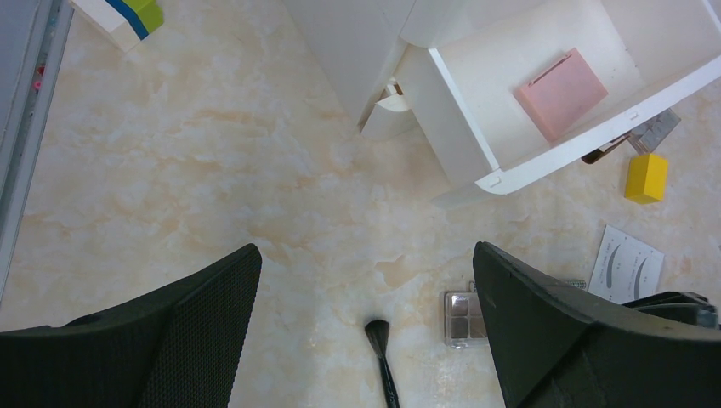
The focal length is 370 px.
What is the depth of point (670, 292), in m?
0.31
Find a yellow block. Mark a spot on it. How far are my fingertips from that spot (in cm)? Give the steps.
Where the fingertips would meet: pixel (366, 251), depth ≈ 14.9 cm
Yellow block: pixel (644, 184), depth ≈ 40.1 cm
Ahead = object depth − fingertip depth = 40.1 − 14.9 = 25.2 cm
Right of the fingertips ≈ 30.8 cm
Down from the fingertips ≈ -4.0 cm
Straight-line distance = √(ahead² + right² + down²) = √(25.2² + 30.8² + (-4.0)²) = 40.0 cm
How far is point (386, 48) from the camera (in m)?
0.24
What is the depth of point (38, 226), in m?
0.30
